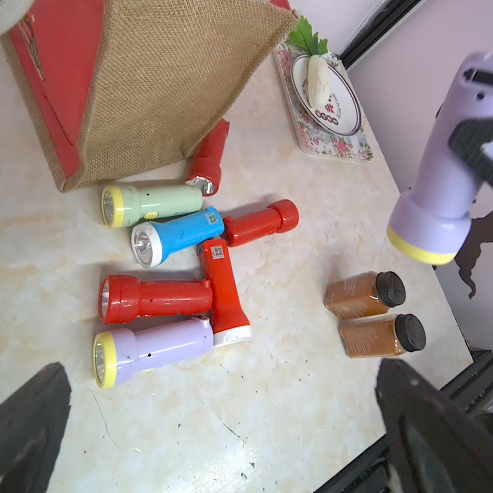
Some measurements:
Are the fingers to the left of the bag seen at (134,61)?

no

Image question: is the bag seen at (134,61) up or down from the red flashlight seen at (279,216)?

up

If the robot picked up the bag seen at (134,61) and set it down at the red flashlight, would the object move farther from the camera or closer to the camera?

farther

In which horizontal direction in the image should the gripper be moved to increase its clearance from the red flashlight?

left

